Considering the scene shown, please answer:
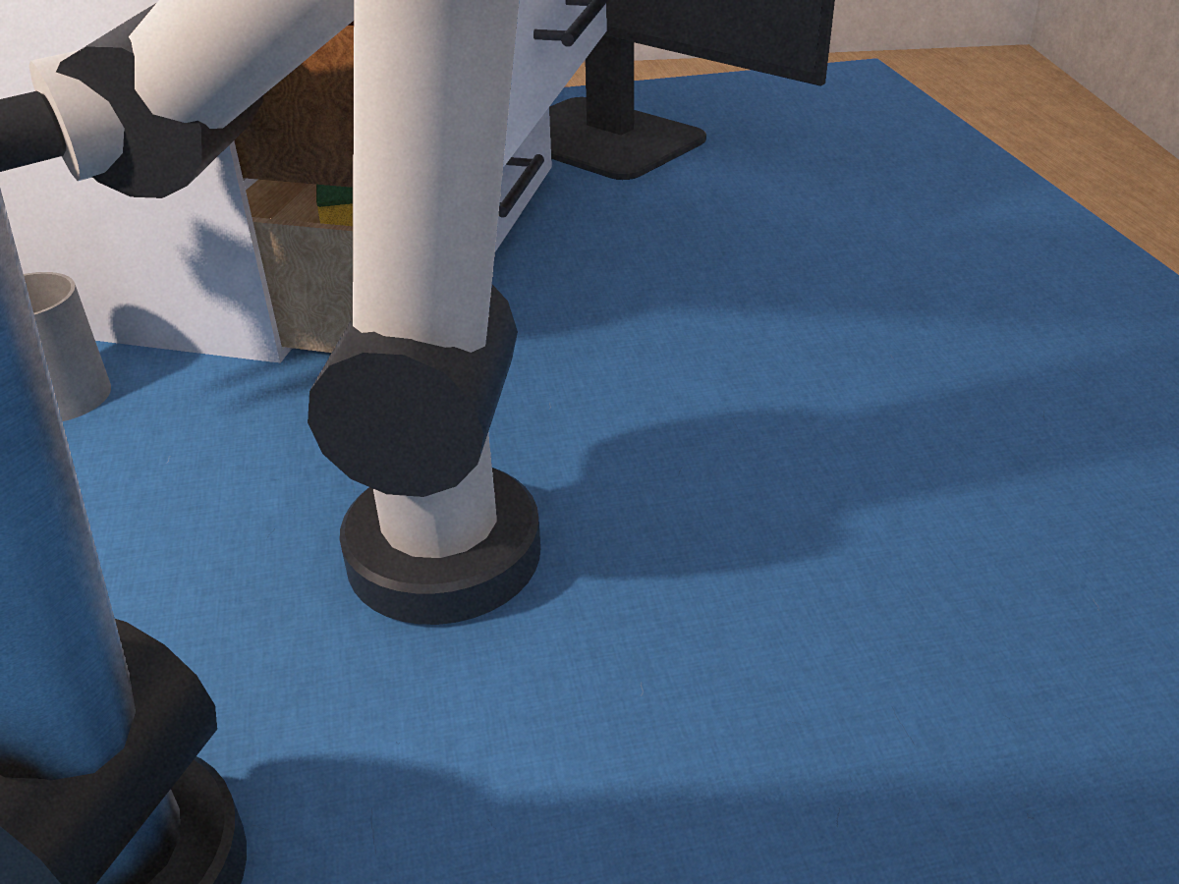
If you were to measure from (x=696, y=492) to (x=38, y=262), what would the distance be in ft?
1.959

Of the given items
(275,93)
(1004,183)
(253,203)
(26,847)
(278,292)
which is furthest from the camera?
(1004,183)

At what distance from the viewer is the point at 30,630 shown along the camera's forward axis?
370mm

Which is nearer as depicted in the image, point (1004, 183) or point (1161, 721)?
point (1161, 721)

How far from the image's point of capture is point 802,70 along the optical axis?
106.7 cm

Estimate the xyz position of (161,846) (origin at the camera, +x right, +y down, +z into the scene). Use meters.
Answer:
(-0.198, 0.187, 0.490)

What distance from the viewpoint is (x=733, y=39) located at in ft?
3.617

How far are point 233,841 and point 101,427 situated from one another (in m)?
0.439

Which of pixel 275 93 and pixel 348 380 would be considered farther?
pixel 275 93

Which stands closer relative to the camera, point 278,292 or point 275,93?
point 275,93

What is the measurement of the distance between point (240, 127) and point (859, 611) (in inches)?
20.78

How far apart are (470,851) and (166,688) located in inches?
6.90

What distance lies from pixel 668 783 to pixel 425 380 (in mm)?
251

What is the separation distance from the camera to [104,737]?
42.9 cm

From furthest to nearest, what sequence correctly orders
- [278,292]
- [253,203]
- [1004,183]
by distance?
1. [1004,183]
2. [253,203]
3. [278,292]

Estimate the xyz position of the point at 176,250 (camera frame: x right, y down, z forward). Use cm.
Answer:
(-33.7, -15.6, 86.1)

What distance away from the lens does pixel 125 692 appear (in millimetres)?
439

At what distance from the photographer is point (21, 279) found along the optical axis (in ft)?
1.050

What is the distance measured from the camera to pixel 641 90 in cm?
143.3

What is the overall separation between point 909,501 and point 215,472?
50.6cm

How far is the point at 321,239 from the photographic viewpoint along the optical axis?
0.836 metres

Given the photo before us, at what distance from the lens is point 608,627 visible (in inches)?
25.85

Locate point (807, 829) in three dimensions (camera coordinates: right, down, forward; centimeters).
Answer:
(11.2, 19.9, 54.3)
